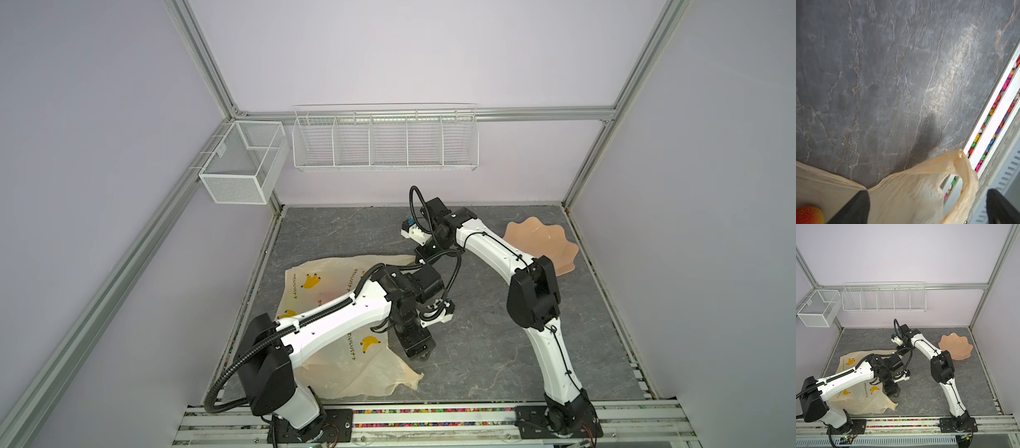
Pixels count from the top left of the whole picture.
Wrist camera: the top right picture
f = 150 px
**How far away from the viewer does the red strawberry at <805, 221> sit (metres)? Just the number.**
0.208

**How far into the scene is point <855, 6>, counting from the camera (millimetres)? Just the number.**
169

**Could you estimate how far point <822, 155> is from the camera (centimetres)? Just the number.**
21.2

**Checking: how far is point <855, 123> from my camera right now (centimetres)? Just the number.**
20.4

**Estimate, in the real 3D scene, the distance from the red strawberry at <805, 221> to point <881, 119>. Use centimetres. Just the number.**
15.6

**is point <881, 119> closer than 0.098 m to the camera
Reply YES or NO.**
NO

